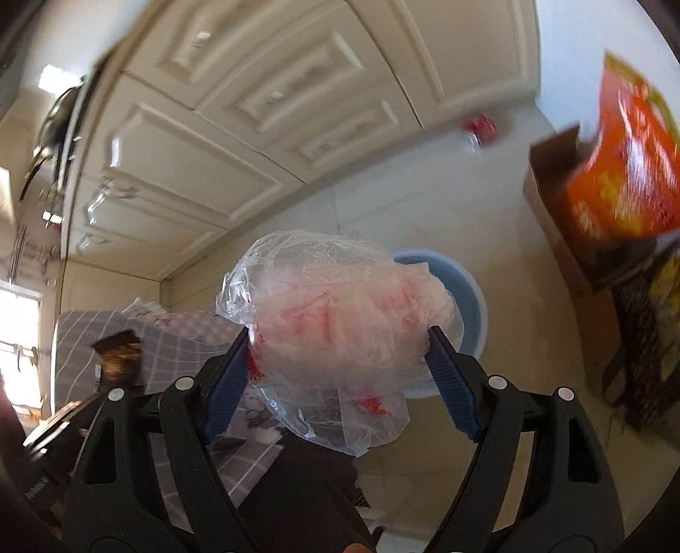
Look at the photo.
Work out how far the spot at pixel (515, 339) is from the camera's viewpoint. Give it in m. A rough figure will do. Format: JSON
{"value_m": 0.52}
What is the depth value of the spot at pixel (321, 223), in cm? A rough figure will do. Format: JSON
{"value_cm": 88}
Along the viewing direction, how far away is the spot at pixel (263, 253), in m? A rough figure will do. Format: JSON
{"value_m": 0.13}
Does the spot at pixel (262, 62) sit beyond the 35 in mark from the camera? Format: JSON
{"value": false}
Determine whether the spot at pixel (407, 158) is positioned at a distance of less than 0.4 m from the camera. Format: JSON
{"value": false}
